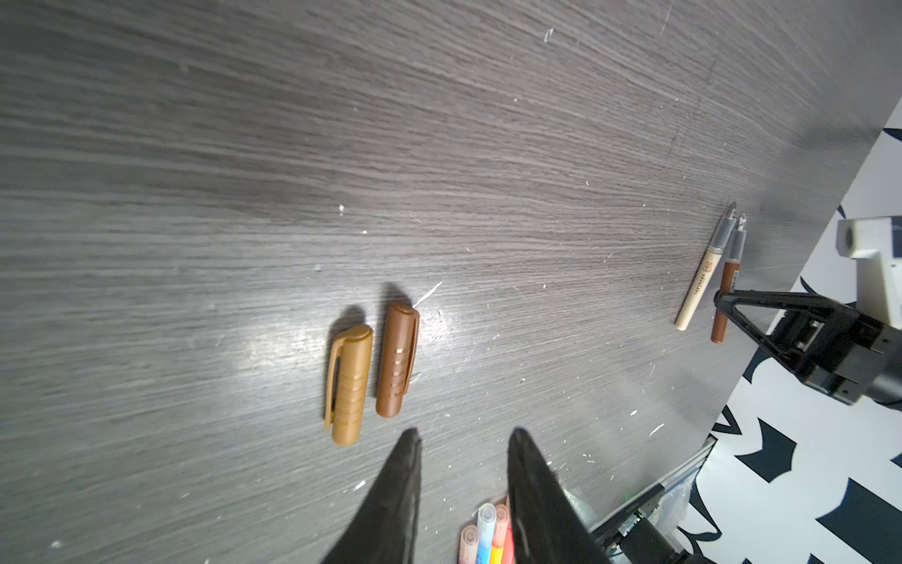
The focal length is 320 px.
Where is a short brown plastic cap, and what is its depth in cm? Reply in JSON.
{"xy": [395, 360], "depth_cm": 14.8}
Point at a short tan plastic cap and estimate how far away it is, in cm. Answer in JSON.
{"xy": [348, 386], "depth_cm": 14.0}
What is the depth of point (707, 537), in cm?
69.4
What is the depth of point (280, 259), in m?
0.12
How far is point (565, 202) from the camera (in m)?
0.18
